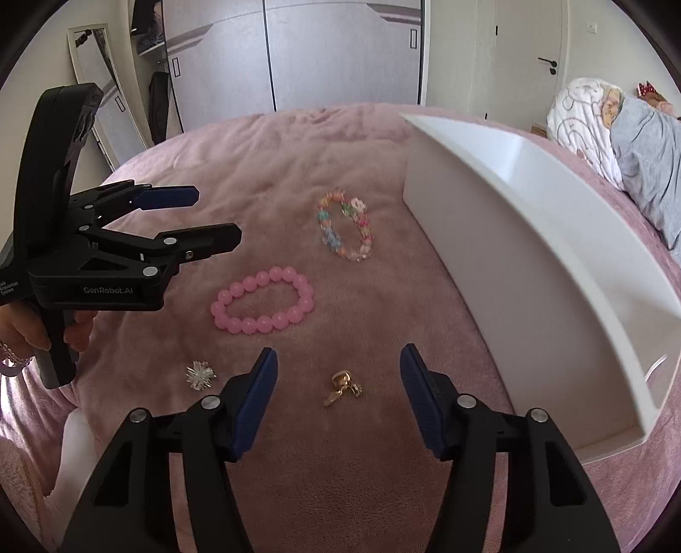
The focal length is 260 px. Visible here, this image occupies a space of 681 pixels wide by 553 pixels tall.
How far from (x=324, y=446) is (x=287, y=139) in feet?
1.337

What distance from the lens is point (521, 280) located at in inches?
4.37

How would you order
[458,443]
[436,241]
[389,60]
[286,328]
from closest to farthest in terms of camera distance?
[458,443] < [286,328] < [436,241] < [389,60]

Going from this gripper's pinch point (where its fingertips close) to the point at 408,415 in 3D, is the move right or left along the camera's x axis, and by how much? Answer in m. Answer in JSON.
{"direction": "right", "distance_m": 0.037}

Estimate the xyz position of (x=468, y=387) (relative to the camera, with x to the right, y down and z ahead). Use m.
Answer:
(0.077, 0.064, 0.137)

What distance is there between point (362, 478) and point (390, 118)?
1.580 feet

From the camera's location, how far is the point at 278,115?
0.423m

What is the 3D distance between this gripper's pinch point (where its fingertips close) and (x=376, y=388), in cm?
3.4

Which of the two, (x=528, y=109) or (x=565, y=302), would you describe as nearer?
(x=565, y=302)

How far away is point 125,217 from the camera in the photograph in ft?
0.782

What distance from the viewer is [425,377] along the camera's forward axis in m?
0.088

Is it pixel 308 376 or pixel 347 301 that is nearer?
pixel 308 376

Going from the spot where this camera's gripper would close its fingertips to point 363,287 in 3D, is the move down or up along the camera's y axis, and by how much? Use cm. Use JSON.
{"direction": "up", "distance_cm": 3.4}

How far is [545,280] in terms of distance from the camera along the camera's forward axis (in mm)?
92

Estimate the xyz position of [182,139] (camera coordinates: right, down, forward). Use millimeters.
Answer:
(-320, -289, 397)

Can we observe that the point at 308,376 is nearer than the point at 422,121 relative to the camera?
Yes

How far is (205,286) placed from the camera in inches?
7.62

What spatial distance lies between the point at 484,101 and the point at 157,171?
8.108ft

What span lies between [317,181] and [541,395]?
28.0 centimetres

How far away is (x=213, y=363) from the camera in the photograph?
0.152m

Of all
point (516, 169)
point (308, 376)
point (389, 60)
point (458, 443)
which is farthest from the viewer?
point (389, 60)

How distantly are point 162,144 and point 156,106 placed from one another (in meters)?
1.287

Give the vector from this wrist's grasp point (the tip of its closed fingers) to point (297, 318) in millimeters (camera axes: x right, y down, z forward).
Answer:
(-31, -13, 45)

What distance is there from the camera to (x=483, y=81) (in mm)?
1478

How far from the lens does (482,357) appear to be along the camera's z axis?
149 millimetres

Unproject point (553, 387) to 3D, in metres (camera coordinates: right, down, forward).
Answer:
(0.104, 0.051, 0.089)

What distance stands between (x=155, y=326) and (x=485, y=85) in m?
2.592
